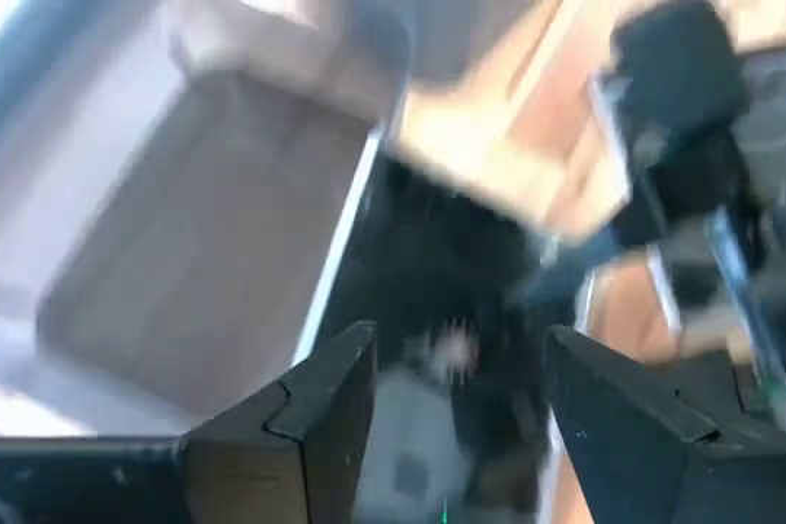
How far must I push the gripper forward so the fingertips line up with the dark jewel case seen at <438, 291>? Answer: 118mm
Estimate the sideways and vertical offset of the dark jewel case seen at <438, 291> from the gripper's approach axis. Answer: 5mm to the left, then 35mm down
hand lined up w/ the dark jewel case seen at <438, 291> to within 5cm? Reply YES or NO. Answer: YES
